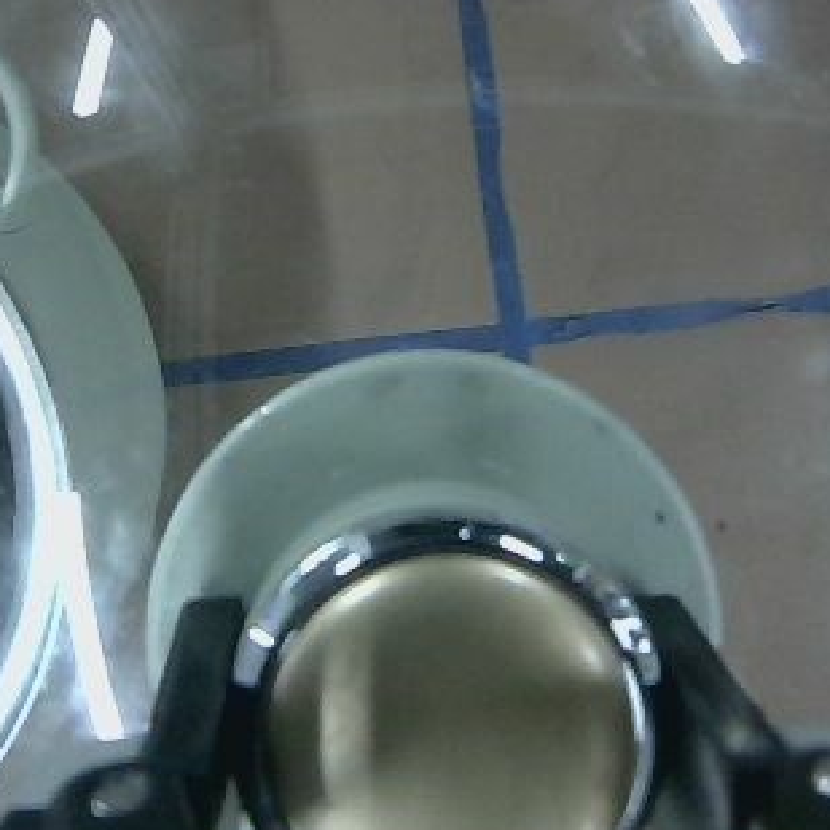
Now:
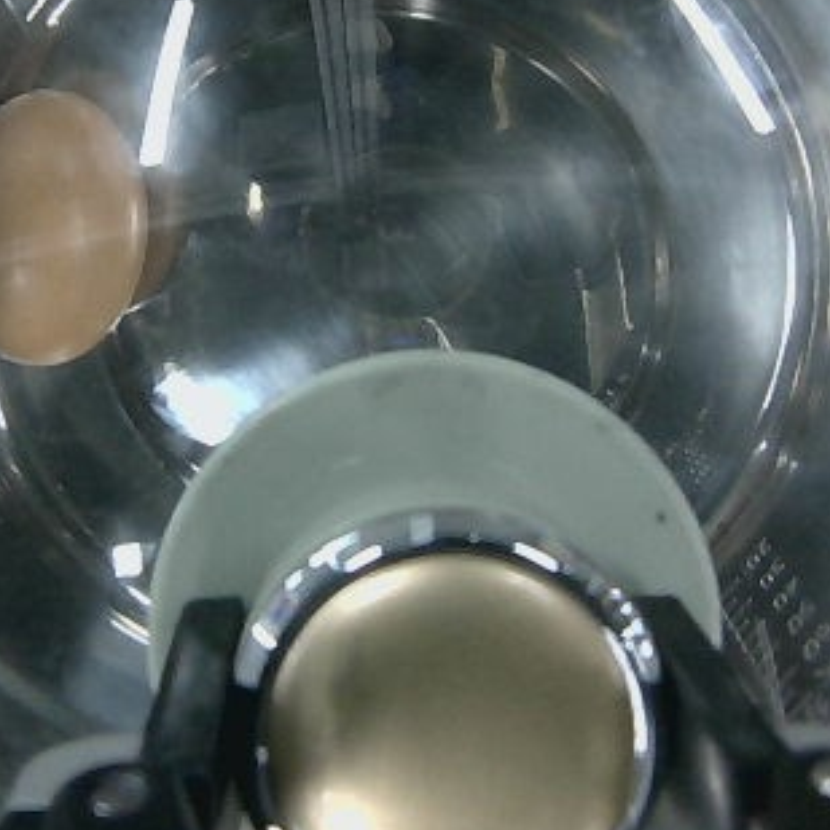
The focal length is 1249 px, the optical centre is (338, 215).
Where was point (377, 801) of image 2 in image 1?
moved
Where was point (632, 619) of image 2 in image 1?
moved
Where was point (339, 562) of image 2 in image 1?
moved
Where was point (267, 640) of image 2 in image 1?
moved
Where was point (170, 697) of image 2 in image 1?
on the gripper
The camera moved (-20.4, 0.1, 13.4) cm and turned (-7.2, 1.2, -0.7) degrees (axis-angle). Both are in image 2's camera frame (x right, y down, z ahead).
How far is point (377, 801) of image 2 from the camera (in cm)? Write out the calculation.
Match in image 1: it moved, so can't triangulate
Estimated depth ~ 13.0 cm
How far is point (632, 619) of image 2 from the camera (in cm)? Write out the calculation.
Match in image 1: it moved, so can't triangulate
Estimated depth ~ 13.7 cm
